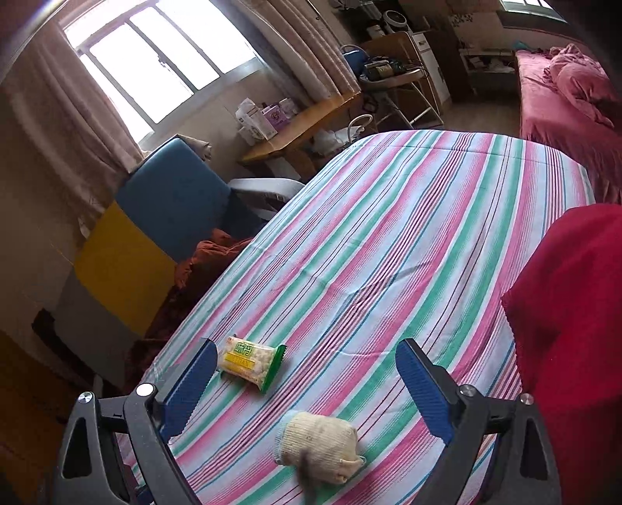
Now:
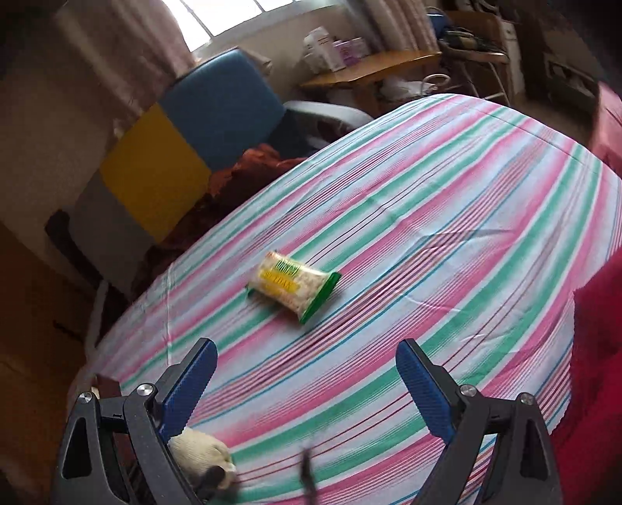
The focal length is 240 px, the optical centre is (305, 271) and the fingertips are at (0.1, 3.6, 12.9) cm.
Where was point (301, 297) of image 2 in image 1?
[257, 372]
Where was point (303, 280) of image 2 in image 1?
[257, 357]
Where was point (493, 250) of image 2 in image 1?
[414, 287]
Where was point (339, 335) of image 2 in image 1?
[294, 395]
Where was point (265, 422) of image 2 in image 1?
[253, 476]
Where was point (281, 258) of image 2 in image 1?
[239, 341]
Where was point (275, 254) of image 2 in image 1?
[234, 338]
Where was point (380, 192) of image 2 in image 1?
[311, 262]
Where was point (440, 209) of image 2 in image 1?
[362, 264]
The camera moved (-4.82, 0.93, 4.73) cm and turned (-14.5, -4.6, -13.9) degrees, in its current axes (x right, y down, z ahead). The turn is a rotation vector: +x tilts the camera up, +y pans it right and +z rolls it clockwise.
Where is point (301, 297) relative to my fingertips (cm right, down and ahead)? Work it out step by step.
In image 1: (257, 372)
Lens distortion: too large to triangulate
Estimated depth ≈ 23.3 cm
Right of the camera = (x - centre x) · depth / focal length = (301 - 305) · 23.3 / 240 = -0.4 cm
Down from the camera = (y - centre y) · depth / focal length = (297 - 271) · 23.3 / 240 = 2.5 cm
Offset = (right, down, depth) - fingertips = (-0.4, 2.5, 23.3) - (0.1, 3.6, 12.9) = (-0.5, -1.1, 10.4) cm
Between the fingers? no
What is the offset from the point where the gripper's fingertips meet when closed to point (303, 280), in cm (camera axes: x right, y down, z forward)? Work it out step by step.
In image 1: (257, 357)
Lens distortion: too large to triangulate
Estimated depth ≈ 24.2 cm
Right of the camera = (x - centre x) · depth / focal length = (303 - 305) · 24.2 / 240 = -0.2 cm
Down from the camera = (y - centre y) · depth / focal length = (280 - 271) · 24.2 / 240 = 0.9 cm
Offset = (right, down, depth) - fingertips = (-0.2, 0.9, 24.2) - (0.1, 3.6, 12.9) = (-0.3, -2.7, 11.3) cm
Between the fingers? no
